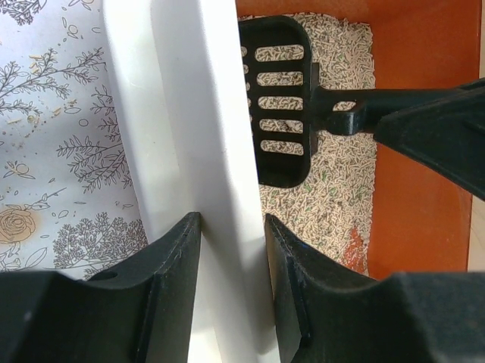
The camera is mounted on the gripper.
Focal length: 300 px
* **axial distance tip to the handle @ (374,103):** 1.5 inches
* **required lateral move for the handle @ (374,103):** Right
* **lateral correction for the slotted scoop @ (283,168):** Right
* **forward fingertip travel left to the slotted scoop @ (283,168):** 1.9 inches
